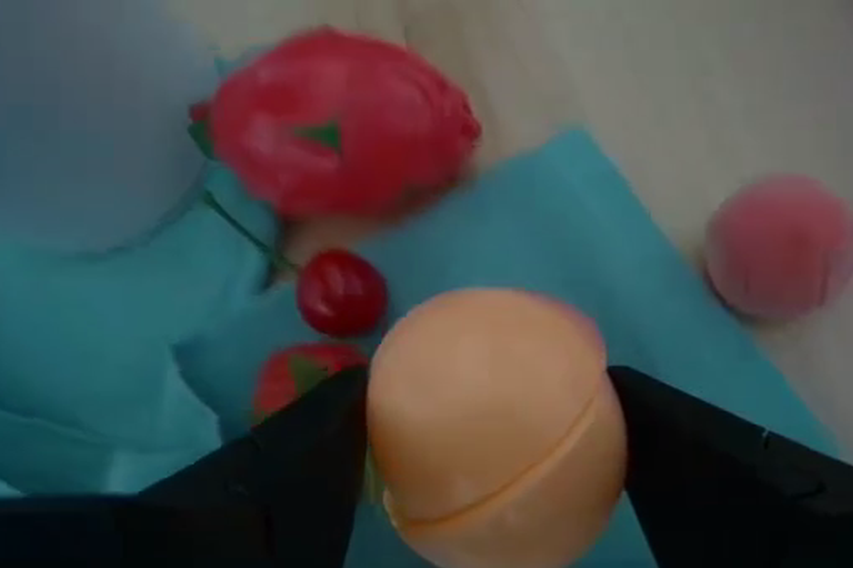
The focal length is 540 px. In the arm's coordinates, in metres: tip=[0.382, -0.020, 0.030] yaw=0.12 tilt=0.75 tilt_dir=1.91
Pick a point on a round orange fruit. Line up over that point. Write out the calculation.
Round orange fruit: at (495, 435)
Where the gripper would land: (489, 397)
Offset right in the picture ≈ 0.004 m
Offset up in the picture ≈ -0.012 m
Picture right, in the arm's axes = (cos(yaw), sin(yaw)) = (cos(0.12), sin(0.12)) = (0.993, 0.120)
Picture up, in the arm's axes = (-sin(yaw), cos(yaw)) = (-0.120, 0.993)
Move = offset right * picture right + offset up * picture up = 0.004 * (0.993, 0.120) + (-0.012) * (-0.120, 0.993) = (0.005, -0.011) m
Target = tip + move = (0.382, -0.020) + (0.005, -0.011) = (0.387, -0.031) m
Distance to move = sqrt(0.005^2 + (-0.011)^2) = 0.012 m
Lined up before moving (within 0.02 m)? 0.012 < 0.02, so yes
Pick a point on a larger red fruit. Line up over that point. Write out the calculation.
Larger red fruit: at (338, 121)
Where the gripper would land: (489, 397)
Offset right in the picture ≈ -0.032 m
Offset up in the picture ≈ 0.063 m
Picture right, in the arm's axes = (cos(yaw), sin(yaw)) = (cos(0.12), sin(0.12)) = (0.993, 0.120)
Picture up, in the arm's axes = (-sin(yaw), cos(yaw)) = (-0.120, 0.993)
Move = offset right * picture right + offset up * picture up = -0.032 * (0.993, 0.120) + 0.063 * (-0.120, 0.993) = (-0.039, 0.059) m
Target = tip + move = (0.382, -0.020) + (-0.039, 0.059) = (0.343, 0.039) m
Distance to move = sqrt((-0.039)^2 + 0.059^2) = 0.071 m
Lined up before moving (within 0.02 m)? 0.071 >= 0.02, so no
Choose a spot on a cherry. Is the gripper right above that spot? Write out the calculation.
Cherry: at (342, 293)
Where the gripper would land: (489, 397)
Offset right in the picture ≈ -0.038 m
Offset up in the picture ≈ 0.030 m
Picture right, in the arm's axes = (cos(yaw), sin(yaw)) = (cos(0.12), sin(0.12)) = (0.993, 0.120)
Picture up, in the arm's axes = (-sin(yaw), cos(yaw)) = (-0.120, 0.993)
Move = offset right * picture right + offset up * picture up = -0.038 * (0.993, 0.120) + 0.030 * (-0.120, 0.993) = (-0.041, 0.025) m
Target = tip + move = (0.382, -0.020) + (-0.041, 0.025) = (0.341, 0.005) m
Distance to move = sqrt((-0.041)^2 + 0.025^2) = 0.048 m
Lined up (within 0.02 m)? 0.048 >= 0.02, so no
